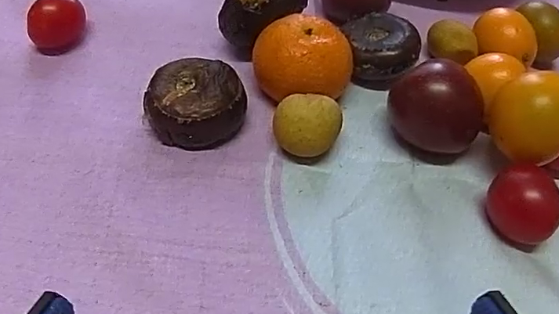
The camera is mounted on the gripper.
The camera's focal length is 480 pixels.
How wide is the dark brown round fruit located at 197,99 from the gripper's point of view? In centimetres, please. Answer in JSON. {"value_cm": 4.1}
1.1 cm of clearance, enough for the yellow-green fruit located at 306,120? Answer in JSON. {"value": false}
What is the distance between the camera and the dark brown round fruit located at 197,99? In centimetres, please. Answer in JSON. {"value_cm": 18.6}
